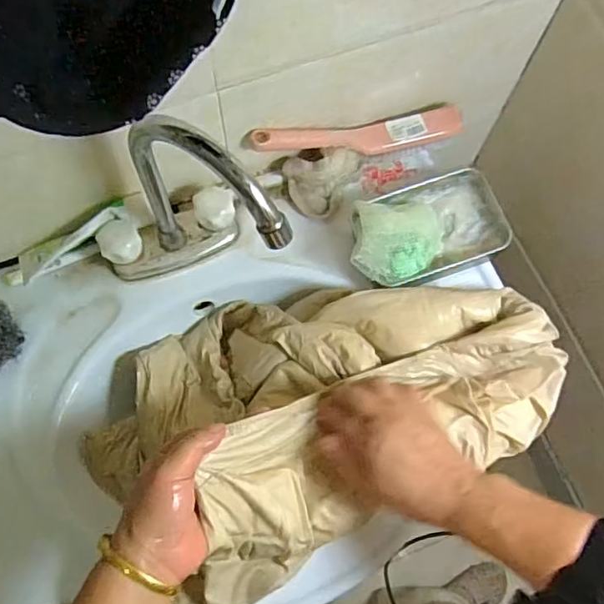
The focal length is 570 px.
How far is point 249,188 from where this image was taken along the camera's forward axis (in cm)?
40.7

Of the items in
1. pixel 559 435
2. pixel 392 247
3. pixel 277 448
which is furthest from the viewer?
pixel 559 435

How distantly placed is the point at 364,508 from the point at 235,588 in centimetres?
12.6

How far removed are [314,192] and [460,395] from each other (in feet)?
0.878

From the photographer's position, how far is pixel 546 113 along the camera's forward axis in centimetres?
69.3

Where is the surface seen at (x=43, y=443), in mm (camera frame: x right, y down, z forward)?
(-248, 136, 537)

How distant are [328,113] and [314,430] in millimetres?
316

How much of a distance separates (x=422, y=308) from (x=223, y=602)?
1.018 ft

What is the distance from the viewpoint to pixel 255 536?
0.437 meters

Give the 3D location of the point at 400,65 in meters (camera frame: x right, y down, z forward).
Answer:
(0.096, -0.231, 0.579)

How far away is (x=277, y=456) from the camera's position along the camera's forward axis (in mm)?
445

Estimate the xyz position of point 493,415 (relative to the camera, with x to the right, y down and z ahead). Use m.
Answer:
(0.168, 0.100, 0.495)

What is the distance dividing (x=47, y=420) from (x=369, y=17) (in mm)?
473

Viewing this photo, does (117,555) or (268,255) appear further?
(268,255)

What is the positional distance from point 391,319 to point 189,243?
221mm

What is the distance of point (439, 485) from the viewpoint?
39.6cm

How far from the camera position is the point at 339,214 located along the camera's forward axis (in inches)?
24.96

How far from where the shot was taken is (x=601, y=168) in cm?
63.6

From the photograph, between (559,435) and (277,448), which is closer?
(277,448)

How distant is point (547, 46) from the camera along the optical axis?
649 mm

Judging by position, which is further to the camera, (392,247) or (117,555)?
(392,247)

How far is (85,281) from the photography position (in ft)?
2.003

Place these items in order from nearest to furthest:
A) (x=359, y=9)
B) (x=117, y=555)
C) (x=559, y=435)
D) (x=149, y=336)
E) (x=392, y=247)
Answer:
(x=117, y=555) → (x=359, y=9) → (x=392, y=247) → (x=149, y=336) → (x=559, y=435)
